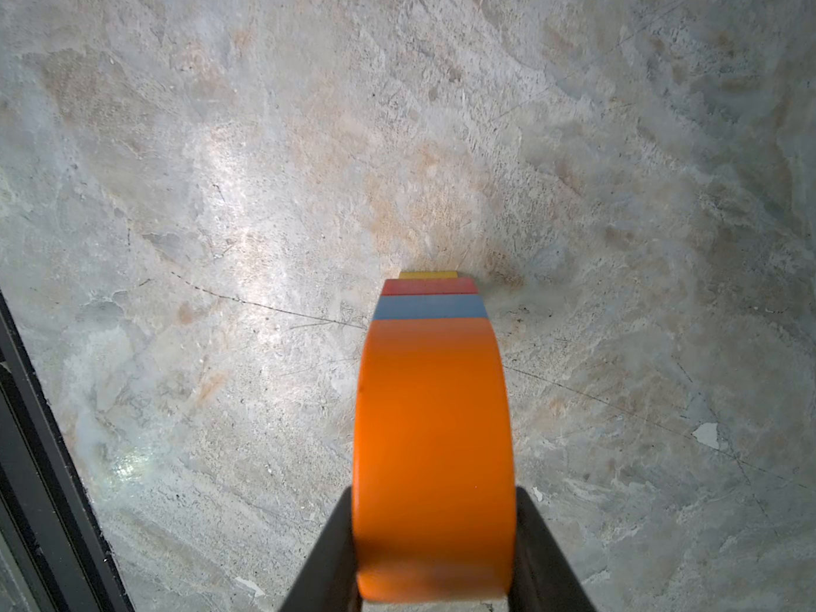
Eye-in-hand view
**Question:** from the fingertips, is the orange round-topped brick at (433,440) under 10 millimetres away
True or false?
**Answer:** False.

